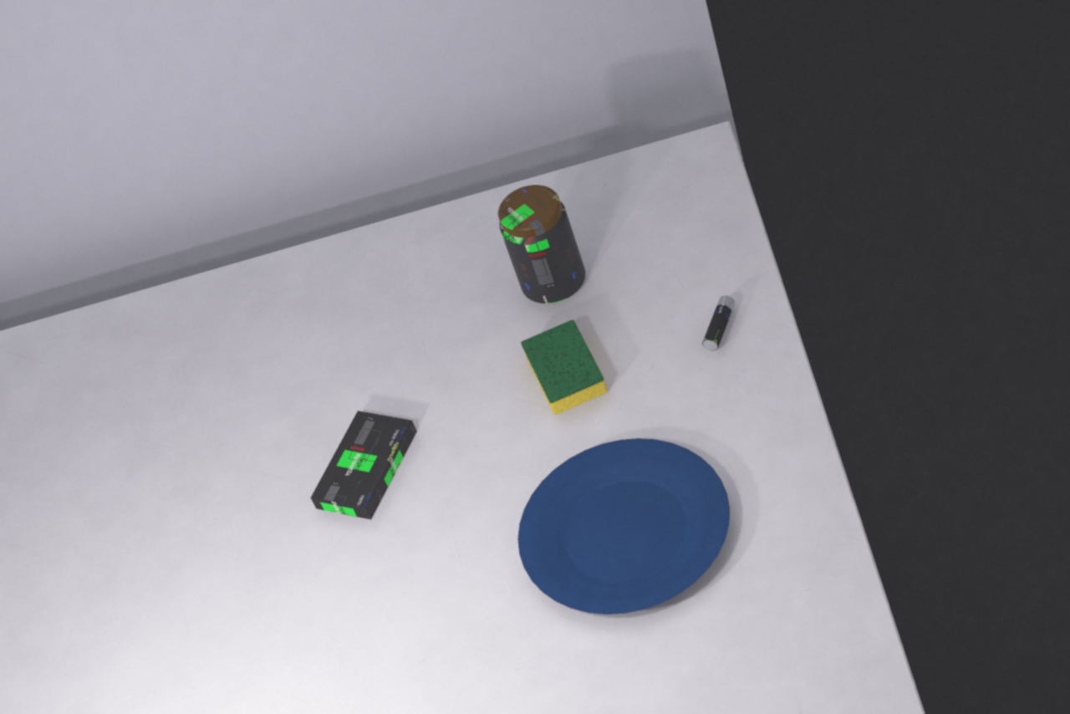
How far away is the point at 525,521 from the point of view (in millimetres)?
2286

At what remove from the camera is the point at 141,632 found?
233.1cm

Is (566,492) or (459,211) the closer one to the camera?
(566,492)

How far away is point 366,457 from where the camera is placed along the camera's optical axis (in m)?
2.387

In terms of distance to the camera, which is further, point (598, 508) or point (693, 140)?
point (693, 140)

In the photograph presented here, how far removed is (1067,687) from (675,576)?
34.98 inches

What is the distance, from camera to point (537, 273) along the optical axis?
8.061 ft

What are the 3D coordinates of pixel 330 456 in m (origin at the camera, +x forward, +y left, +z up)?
(2.429, 0.225, -0.110)

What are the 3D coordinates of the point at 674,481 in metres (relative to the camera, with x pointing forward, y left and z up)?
(2.283, -0.144, -0.128)

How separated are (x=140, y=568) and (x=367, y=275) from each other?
45.1cm

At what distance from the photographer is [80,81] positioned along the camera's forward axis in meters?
2.542

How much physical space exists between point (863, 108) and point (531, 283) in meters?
1.341

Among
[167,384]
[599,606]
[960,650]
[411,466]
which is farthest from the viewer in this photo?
[960,650]

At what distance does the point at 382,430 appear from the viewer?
94.77 inches

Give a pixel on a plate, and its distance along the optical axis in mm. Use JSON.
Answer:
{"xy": [624, 526], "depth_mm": 2266}

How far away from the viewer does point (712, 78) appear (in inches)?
105.69

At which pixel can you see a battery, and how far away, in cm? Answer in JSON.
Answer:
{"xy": [718, 323], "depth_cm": 239.8}

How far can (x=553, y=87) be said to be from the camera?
2.656 metres

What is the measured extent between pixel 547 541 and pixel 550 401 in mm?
176
